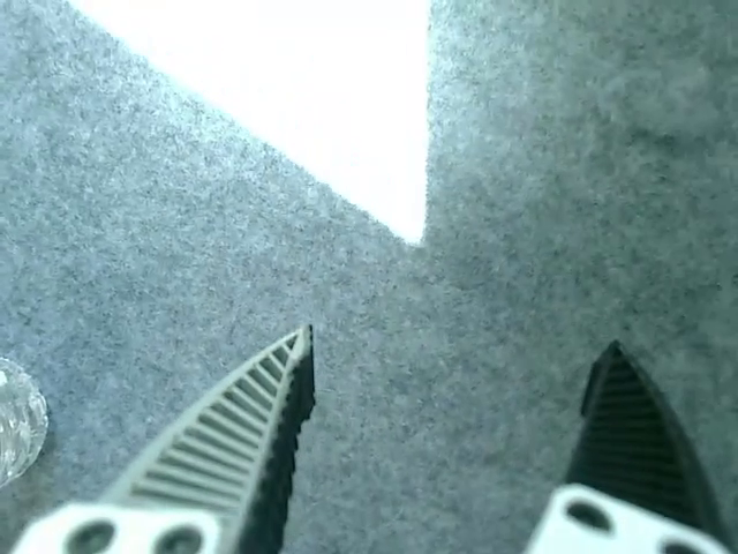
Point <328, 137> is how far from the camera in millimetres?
234
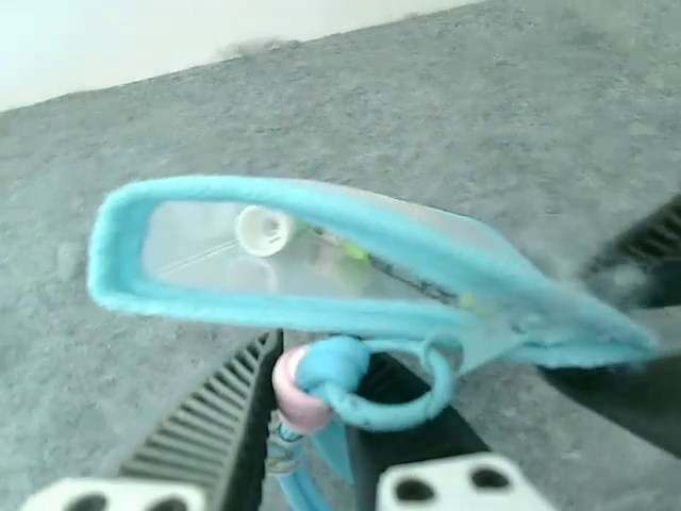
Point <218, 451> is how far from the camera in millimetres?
83
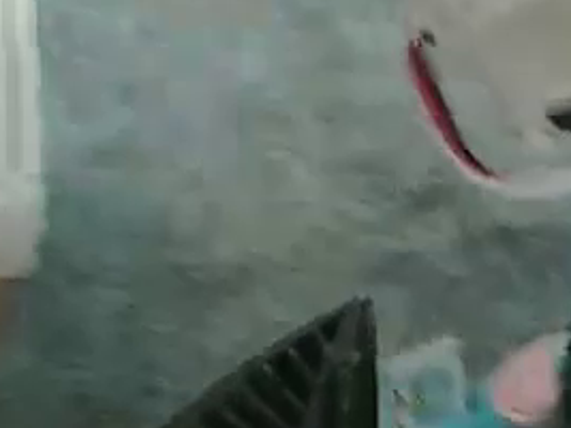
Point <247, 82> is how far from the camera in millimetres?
306
